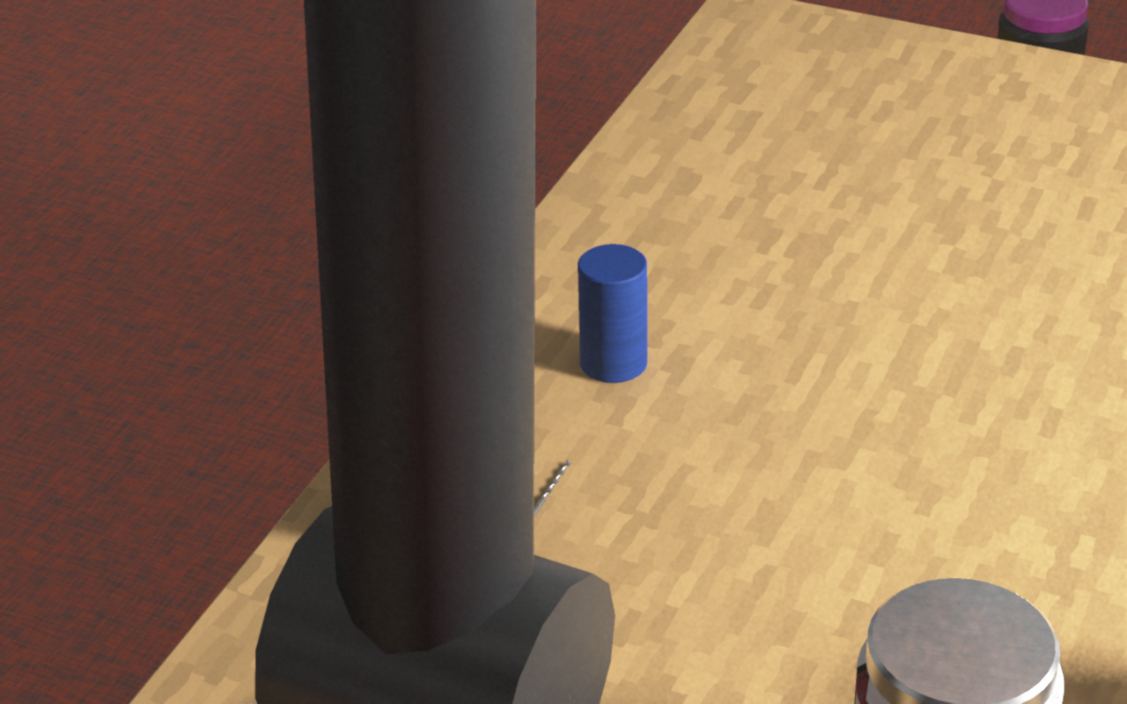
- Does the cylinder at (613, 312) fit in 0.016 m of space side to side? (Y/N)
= N.
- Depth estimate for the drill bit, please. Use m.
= 1.169
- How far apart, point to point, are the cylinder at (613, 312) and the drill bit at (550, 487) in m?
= 0.104
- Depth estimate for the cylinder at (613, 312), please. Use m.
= 1.211
